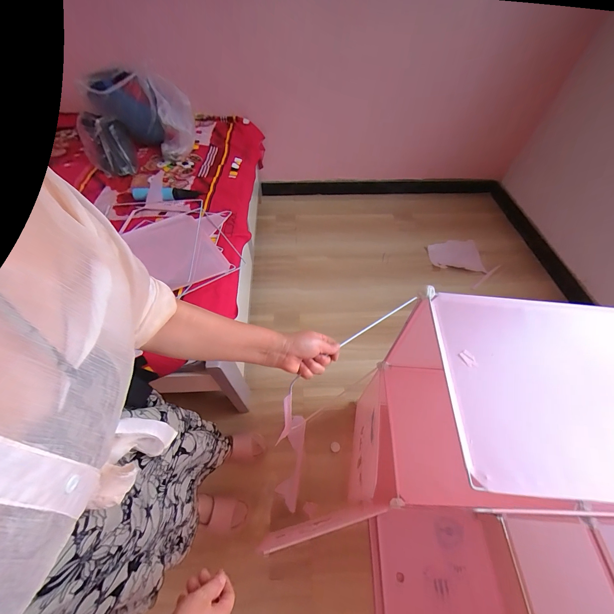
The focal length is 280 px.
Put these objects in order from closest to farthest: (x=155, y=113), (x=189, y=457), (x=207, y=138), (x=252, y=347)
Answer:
(x=252, y=347)
(x=189, y=457)
(x=155, y=113)
(x=207, y=138)

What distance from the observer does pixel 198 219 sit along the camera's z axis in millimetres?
1120

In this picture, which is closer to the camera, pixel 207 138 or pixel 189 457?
pixel 189 457

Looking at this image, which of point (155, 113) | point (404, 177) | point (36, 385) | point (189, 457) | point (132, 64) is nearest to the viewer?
point (36, 385)

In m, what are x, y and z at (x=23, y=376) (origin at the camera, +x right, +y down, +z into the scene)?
(-0.178, 0.044, 0.176)

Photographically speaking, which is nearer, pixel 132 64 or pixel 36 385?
pixel 36 385

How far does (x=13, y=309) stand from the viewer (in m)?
0.172

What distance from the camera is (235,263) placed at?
1034 mm

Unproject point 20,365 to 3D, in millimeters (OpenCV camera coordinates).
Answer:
(-179, 36, 174)

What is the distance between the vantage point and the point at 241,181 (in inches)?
57.42

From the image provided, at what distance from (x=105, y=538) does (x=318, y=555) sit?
90.7cm

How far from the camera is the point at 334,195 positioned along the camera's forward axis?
6.979 feet

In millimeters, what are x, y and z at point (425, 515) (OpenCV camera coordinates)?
(414, 727, 976)

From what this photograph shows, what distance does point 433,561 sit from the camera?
90.8cm

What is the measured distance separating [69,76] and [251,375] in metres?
1.406

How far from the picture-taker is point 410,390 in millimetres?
906

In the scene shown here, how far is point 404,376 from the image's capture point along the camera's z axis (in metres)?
0.892

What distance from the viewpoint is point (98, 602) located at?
344 mm

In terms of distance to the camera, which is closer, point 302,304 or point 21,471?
point 21,471

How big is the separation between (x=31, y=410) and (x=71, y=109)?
1.654 metres

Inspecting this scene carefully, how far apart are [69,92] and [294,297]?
1.277m

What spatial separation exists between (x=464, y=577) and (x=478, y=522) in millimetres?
161

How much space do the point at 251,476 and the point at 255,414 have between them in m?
0.222
